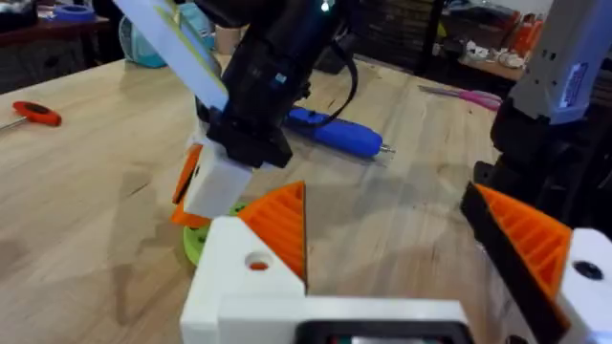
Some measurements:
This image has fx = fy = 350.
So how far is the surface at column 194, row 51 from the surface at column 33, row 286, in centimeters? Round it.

In the real scene, the surface at column 194, row 51 and the surface at column 33, row 286 are separated by 24 centimeters, point to point.

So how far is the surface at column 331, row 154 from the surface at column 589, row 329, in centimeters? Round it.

In the real scene, the surface at column 331, row 154 and the surface at column 589, row 329 are separated by 45 centimeters, point to point.

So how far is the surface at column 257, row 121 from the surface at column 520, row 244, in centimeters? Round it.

In the real scene, the surface at column 257, row 121 and the surface at column 520, row 244 are separated by 18 centimeters, point to point.

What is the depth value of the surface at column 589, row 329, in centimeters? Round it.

The estimated depth of the surface at column 589, row 329 from the camera is 9 centimeters.

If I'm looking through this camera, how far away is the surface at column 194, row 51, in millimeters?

Along the camera's viewing axis, the surface at column 194, row 51 is 221 millimeters out.

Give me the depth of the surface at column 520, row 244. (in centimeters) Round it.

The surface at column 520, row 244 appears at a camera distance of 13 centimeters.

